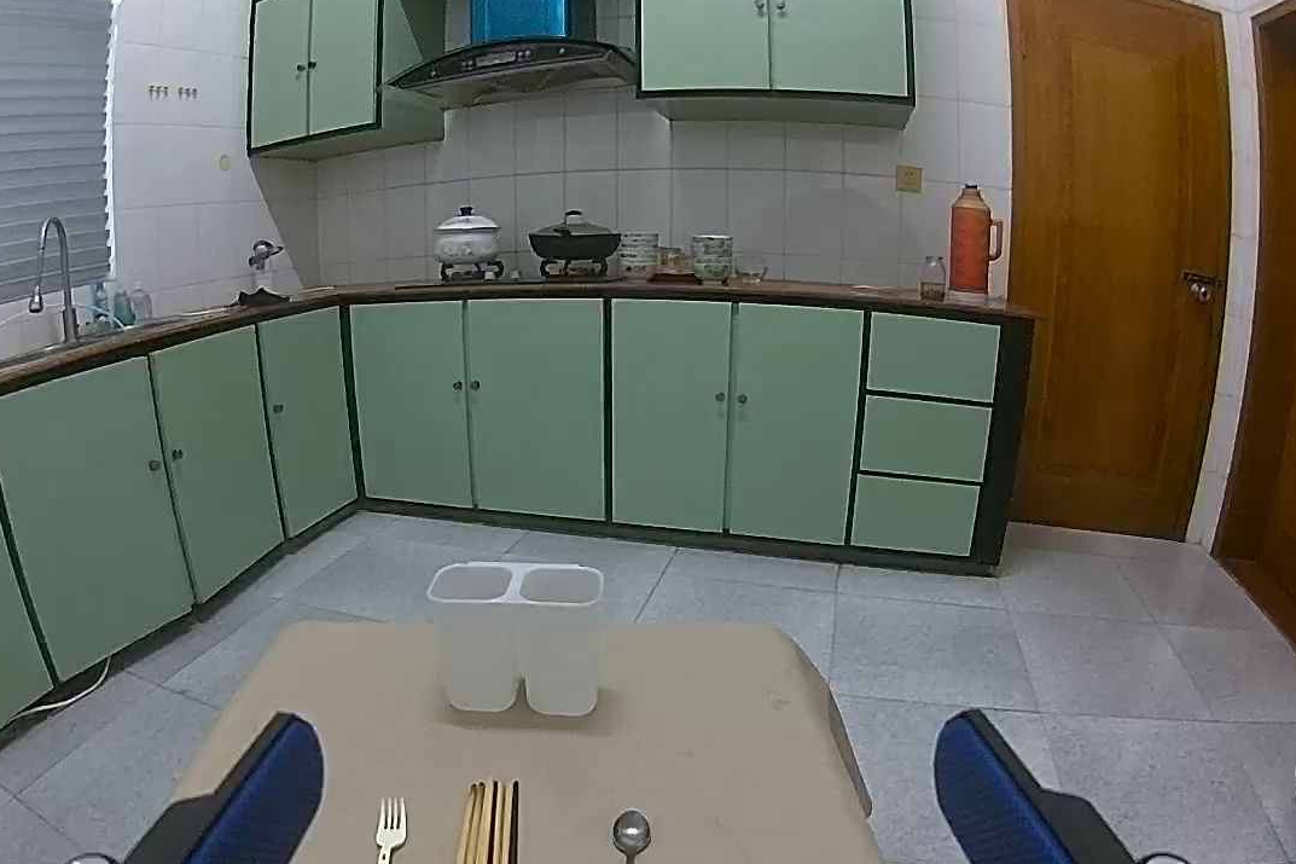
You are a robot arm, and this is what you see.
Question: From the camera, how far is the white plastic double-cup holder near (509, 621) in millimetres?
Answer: 629 mm

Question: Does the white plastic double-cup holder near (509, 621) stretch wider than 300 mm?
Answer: No

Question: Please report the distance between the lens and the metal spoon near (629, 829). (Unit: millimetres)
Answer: 525 mm

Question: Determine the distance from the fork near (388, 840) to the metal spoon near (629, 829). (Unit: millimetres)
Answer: 185 mm

